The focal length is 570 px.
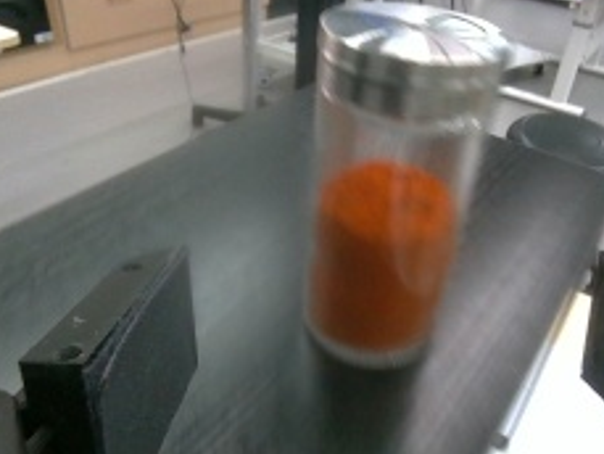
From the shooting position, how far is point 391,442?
167 millimetres

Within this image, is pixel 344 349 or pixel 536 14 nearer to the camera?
pixel 344 349

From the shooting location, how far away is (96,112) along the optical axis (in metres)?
2.337

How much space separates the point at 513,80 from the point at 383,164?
300.3 centimetres

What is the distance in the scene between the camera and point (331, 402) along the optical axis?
0.177m

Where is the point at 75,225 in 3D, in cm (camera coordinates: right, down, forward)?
(-9.3, 0.0, 24.2)

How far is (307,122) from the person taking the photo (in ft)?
1.106

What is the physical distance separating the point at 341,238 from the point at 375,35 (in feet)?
0.183

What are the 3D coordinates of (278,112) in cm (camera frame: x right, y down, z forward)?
(-1.4, -6.8, 34.4)

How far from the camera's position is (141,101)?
244.8cm

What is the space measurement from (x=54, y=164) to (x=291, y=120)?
186.5 cm

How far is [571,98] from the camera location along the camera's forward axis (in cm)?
275.8

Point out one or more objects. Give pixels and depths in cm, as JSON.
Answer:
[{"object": "jar", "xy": [394, 186], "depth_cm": 14.9}]

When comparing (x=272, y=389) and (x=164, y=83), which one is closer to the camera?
(x=272, y=389)

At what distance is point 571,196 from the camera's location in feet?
0.956

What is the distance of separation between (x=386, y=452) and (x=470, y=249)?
11.3 cm

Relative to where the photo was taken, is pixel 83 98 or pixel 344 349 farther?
pixel 83 98

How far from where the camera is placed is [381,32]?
0.140m
